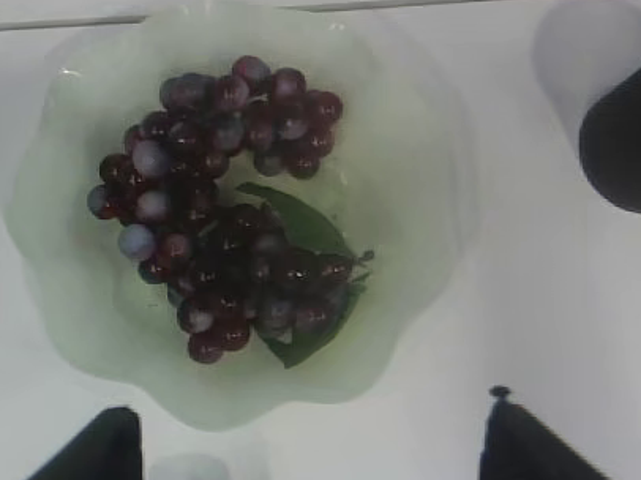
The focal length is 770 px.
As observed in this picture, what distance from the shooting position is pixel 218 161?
385 millimetres

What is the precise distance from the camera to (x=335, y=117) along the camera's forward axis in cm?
40.3

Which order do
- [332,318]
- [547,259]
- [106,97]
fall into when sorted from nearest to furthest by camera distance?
[332,318]
[106,97]
[547,259]

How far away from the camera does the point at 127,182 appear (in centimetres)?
38.3

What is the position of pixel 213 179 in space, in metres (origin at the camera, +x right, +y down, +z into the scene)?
(-0.054, -0.031, 0.393)

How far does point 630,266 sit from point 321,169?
0.624 ft

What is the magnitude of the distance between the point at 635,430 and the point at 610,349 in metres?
0.046

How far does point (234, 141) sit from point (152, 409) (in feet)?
0.489

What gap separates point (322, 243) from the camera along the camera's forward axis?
1.218 ft

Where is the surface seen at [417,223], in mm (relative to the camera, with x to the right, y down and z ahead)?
(51, -9, 408)

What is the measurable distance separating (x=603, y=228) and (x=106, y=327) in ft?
0.948

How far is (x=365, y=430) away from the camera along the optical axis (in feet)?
1.382

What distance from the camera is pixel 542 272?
0.453 meters

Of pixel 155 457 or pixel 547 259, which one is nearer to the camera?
pixel 155 457

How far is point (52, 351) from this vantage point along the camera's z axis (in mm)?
407

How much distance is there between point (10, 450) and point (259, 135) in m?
0.206

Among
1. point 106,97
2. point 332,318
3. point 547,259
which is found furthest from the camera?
point 547,259

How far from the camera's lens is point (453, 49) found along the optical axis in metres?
0.473

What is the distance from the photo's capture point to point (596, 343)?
44.9 cm

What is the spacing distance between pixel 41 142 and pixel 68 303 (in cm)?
8.1

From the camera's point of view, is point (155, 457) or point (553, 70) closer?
point (155, 457)

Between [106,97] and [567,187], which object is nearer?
[106,97]

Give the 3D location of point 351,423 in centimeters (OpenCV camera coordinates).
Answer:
(1.7, 10.0, 42.0)
